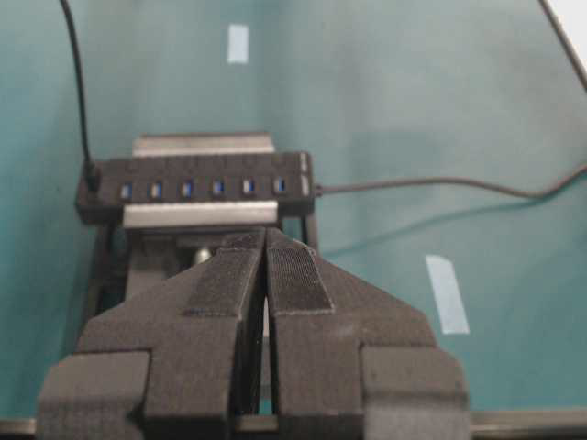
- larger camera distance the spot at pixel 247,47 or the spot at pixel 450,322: the spot at pixel 247,47
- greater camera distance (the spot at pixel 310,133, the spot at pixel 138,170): the spot at pixel 310,133
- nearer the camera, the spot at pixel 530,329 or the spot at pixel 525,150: the spot at pixel 530,329
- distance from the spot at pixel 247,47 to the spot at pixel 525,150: 27.7 cm
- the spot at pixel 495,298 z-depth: 40.8 cm
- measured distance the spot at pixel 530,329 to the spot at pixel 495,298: 3.0 cm
